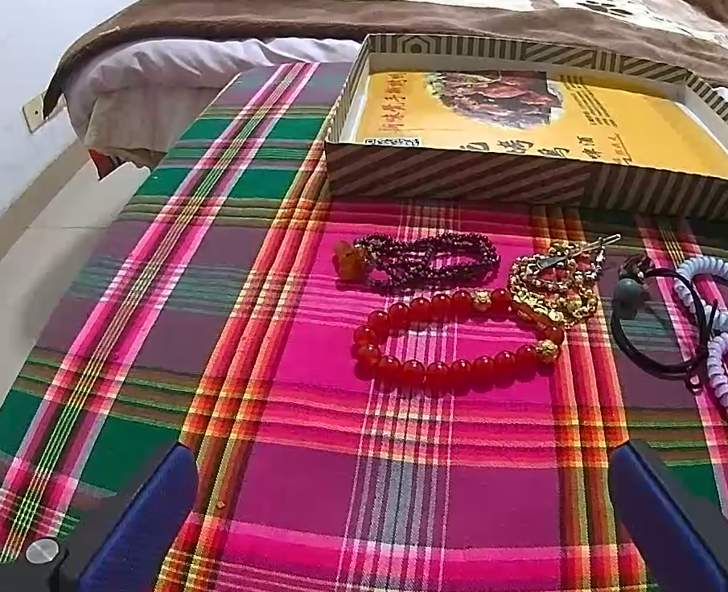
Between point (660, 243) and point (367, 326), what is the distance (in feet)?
0.58

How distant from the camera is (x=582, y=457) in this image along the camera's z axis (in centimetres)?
16.2

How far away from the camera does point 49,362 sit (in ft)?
0.67

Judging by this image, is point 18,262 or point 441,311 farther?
point 18,262

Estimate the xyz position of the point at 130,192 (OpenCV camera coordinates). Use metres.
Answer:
(-0.669, -0.292, 1.280)

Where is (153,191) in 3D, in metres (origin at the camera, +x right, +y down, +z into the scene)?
(-0.141, -0.068, 0.302)

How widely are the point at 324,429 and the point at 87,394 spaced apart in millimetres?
109

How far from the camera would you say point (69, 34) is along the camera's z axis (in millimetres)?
1237

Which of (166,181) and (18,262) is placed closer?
(166,181)

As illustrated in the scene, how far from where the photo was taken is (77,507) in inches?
6.05

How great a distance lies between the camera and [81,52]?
64.0 centimetres

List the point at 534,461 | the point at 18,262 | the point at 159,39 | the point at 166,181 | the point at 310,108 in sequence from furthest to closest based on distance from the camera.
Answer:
the point at 18,262, the point at 159,39, the point at 310,108, the point at 166,181, the point at 534,461

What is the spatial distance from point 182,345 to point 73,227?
1239mm

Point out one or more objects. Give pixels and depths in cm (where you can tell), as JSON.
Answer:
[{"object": "gold bracelet", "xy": [556, 286]}, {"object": "dark purple bead bracelet", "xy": [422, 256]}, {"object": "floor", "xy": [11, 322], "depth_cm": 95.5}, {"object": "striped box", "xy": [491, 174], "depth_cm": 25.8}, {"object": "black hair tie", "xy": [647, 327]}, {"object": "red bead bracelet", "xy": [450, 335]}]

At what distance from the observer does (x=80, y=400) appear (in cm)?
18.9

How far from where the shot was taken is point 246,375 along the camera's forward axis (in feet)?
0.65

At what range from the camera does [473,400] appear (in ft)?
0.60

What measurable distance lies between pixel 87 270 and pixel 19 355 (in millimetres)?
886
